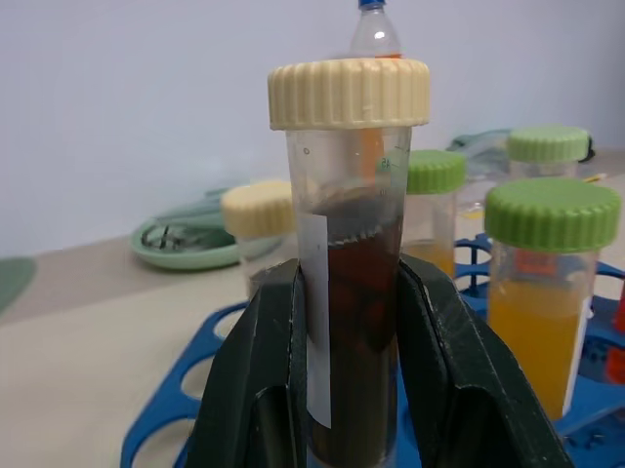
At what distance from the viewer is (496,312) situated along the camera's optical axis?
13.2 centimetres

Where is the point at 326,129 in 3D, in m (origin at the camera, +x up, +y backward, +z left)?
(0.020, -0.074, -0.003)

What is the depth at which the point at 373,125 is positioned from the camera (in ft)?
0.237

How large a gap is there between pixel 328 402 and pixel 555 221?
77 mm

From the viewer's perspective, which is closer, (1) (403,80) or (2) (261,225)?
(1) (403,80)

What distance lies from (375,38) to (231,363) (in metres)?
0.483

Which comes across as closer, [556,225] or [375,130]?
[375,130]

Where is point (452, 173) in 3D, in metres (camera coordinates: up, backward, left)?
(0.026, -0.164, -0.059)

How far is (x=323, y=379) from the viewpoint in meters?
0.092

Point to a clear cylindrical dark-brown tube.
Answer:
[350,292]

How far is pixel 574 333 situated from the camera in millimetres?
121

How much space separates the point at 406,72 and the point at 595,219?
0.071 m

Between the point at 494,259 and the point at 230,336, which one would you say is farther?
the point at 494,259

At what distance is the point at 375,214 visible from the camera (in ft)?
0.258

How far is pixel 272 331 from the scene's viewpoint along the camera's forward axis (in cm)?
6.7

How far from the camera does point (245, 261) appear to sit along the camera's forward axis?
0.161m

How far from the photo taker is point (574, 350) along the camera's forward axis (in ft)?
0.404

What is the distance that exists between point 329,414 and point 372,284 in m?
0.037
